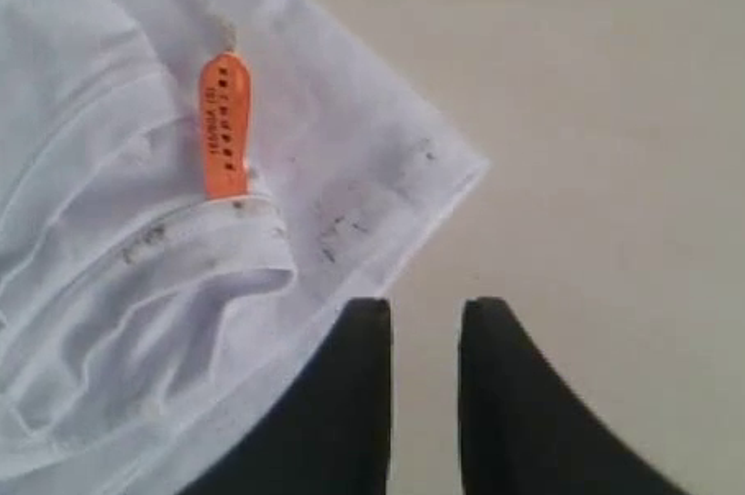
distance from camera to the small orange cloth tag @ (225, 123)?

About 29.3 centimetres from the camera.

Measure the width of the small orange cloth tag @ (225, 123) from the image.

I'd estimate 1.7 centimetres.

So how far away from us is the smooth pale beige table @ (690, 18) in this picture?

Somewhere near 30.3 centimetres.

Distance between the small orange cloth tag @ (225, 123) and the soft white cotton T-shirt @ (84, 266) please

Roughly 6.7 centimetres.

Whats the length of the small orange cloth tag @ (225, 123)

I'd guess 5.4 centimetres.

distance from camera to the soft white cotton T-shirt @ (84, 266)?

27.3 centimetres or so.

